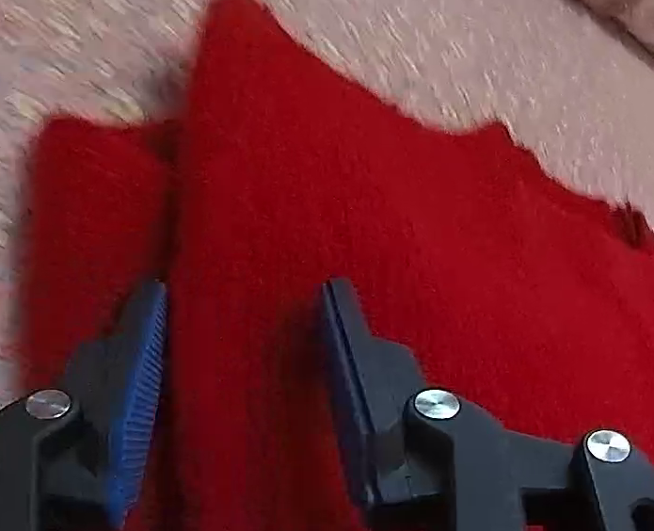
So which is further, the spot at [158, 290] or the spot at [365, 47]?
The spot at [365, 47].
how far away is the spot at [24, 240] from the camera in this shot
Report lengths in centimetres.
Approx. 12.1 centimetres.
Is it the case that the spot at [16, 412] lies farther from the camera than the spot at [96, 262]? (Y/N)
N.
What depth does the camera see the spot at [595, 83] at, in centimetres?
Approx. 40.7 centimetres.
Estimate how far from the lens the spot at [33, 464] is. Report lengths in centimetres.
Approx. 6.6 centimetres.
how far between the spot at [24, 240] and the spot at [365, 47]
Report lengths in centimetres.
Approx. 17.0 centimetres.
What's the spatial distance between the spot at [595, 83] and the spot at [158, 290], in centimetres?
Approx. 41.2 centimetres.
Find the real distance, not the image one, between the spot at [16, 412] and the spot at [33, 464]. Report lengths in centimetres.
Approx. 1.1 centimetres.
